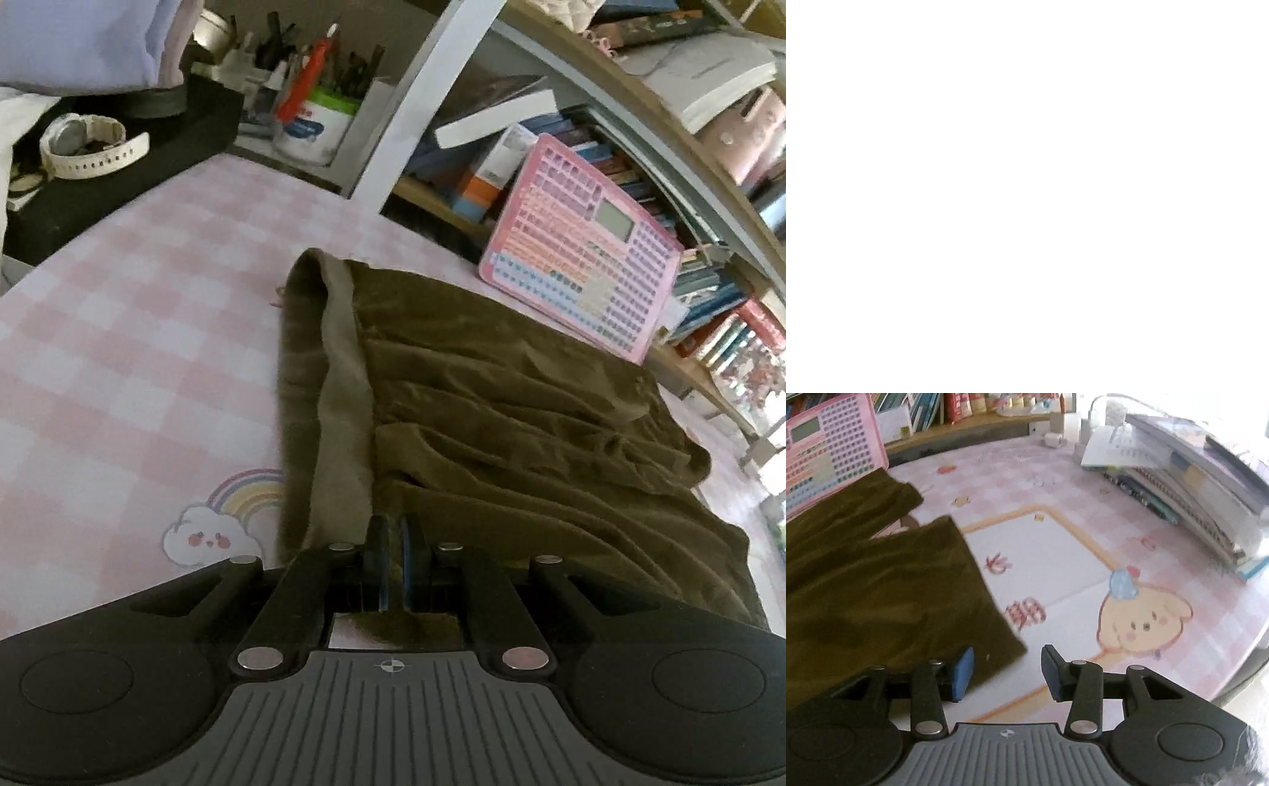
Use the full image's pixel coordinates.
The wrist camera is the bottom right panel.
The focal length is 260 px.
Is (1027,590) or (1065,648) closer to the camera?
(1065,648)

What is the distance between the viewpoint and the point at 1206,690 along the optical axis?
0.159 m

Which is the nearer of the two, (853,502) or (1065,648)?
(1065,648)

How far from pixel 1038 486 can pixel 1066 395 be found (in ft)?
1.376

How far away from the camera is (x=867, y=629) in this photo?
7.17 inches

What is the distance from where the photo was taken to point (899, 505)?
315mm

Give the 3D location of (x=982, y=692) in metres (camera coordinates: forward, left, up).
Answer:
(0.166, 0.030, -0.069)

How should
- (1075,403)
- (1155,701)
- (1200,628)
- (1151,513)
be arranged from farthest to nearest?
(1075,403)
(1151,513)
(1200,628)
(1155,701)

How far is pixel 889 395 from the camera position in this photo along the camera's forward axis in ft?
1.322

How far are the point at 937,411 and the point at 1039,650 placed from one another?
0.603 meters

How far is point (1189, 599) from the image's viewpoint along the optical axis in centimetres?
21.9

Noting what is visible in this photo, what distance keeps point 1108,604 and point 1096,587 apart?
2.0 centimetres

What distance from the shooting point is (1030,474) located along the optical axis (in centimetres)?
38.6

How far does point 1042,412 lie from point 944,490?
0.395m

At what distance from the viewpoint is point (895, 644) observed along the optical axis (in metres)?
0.179

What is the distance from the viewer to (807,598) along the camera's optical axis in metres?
0.206

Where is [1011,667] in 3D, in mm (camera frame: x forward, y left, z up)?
(179, 10, -55)
